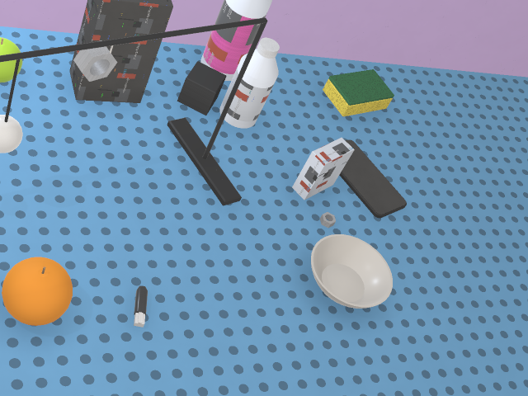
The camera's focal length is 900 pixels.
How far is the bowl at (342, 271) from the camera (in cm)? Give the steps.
True span ≈ 10.9 cm
Opposite edges: (313, 271), (390, 271)
Span in the image = 390 - 313 = 77 px
Depth = focal length × true span / span in the image = 900 × 10.9 / 77 = 127.4 cm
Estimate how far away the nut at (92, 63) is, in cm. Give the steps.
True span ≈ 3.6 cm
Opposite edges: (82, 71), (109, 52)
Span in the image = √((109 - 82)² + (71 - 52)²) = 33 px
Depth = focal length × true span / span in the image = 900 × 3.6 / 33 = 98.2 cm
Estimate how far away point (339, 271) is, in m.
1.239
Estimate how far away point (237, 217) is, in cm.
124.4
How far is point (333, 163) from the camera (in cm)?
128.0
